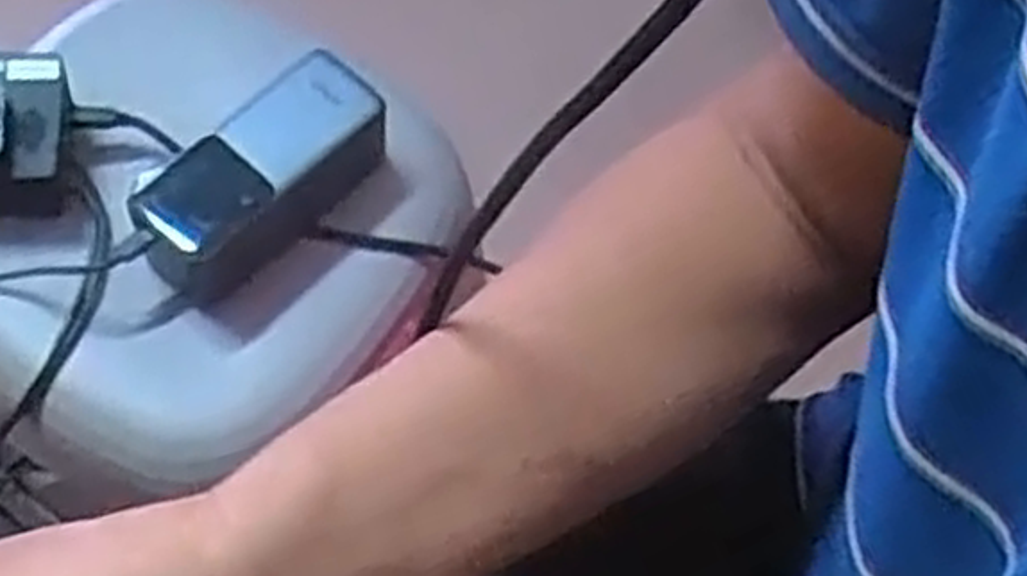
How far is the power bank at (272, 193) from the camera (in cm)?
69.6
